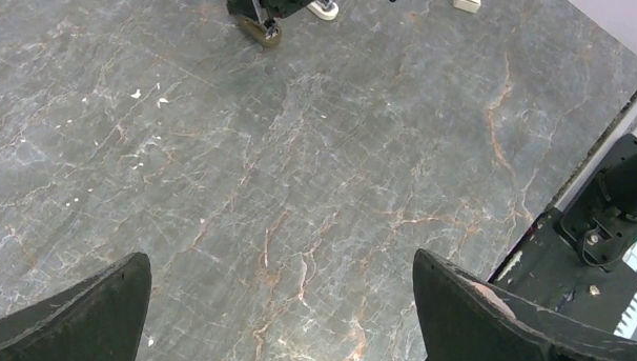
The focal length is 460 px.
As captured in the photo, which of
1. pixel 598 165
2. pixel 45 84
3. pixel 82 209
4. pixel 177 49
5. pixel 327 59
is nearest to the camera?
pixel 82 209

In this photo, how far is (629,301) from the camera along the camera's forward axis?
18.16 inches

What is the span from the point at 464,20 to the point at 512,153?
7.82 inches

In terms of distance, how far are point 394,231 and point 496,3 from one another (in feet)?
1.310

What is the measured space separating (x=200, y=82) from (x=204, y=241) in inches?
6.56

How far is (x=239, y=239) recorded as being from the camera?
1.251 ft

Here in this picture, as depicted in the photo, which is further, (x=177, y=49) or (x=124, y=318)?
(x=177, y=49)

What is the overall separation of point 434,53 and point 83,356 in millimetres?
540

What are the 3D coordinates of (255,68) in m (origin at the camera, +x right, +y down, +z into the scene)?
(-0.066, -0.115, 0.474)

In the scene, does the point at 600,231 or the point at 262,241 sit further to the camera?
the point at 600,231

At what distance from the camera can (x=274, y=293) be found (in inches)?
14.50

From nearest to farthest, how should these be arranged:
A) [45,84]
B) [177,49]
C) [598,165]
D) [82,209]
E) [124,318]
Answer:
[124,318] → [82,209] → [45,84] → [177,49] → [598,165]

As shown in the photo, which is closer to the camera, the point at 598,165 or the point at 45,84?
the point at 45,84

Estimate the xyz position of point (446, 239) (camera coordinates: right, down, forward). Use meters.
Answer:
(0.121, 0.057, 0.440)

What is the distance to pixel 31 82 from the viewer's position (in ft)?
1.291

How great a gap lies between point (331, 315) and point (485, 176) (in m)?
0.233

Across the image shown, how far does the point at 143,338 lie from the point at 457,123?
1.272 ft

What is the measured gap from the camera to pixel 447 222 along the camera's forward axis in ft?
1.479

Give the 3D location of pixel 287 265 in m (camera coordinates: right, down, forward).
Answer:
(-0.027, 0.072, 0.382)

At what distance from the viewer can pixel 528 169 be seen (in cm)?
51.4

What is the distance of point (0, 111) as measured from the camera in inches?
14.69

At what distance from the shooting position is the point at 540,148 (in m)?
0.536

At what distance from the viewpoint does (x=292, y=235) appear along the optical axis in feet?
1.303
